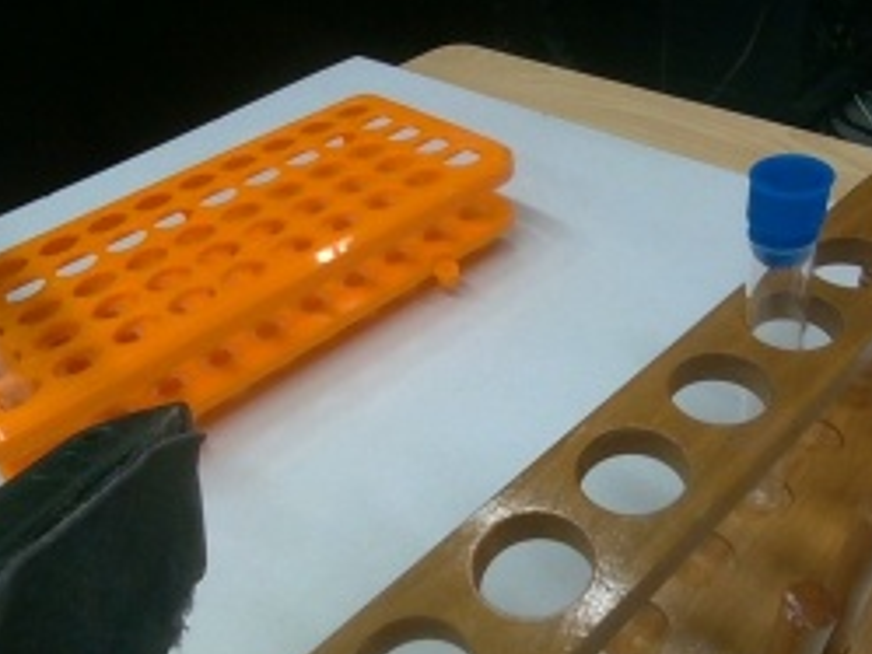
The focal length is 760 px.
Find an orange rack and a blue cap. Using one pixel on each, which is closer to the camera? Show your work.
Orange rack: pixel (166, 299), depth ~ 28.8 cm
Blue cap: pixel (789, 176), depth ~ 15.3 cm
Comparison: 15.3 < 28.8
Closer: blue cap
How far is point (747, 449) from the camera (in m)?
0.155
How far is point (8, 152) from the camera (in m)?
0.938
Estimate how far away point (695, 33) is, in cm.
145.7
